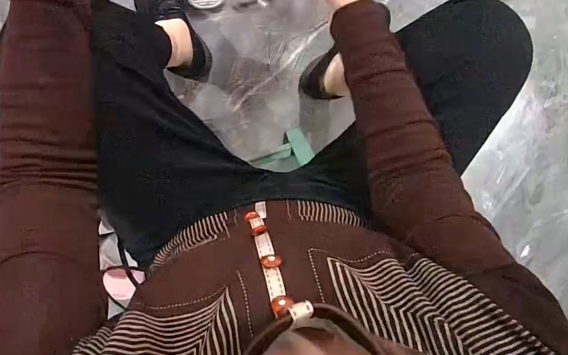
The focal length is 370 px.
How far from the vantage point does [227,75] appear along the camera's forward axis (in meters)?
0.771

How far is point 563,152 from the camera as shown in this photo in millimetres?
1000

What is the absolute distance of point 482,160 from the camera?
804mm

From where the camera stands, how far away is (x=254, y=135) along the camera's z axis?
2.786 feet

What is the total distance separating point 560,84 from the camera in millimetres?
879

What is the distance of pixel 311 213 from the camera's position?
1.311ft

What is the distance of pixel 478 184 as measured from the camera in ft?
2.713

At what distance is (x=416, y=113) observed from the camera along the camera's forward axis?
360mm
